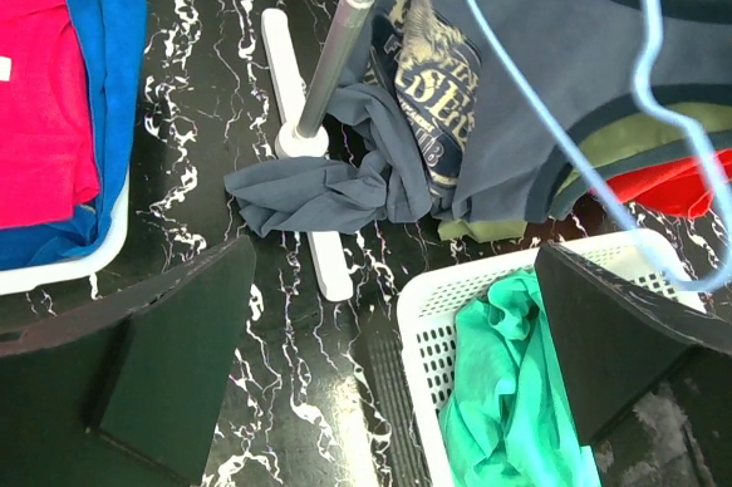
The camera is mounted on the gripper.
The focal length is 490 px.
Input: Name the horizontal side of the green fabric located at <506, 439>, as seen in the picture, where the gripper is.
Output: left
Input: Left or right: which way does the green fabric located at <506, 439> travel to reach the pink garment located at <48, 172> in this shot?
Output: left
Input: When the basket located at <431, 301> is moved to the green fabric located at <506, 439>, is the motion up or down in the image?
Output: down
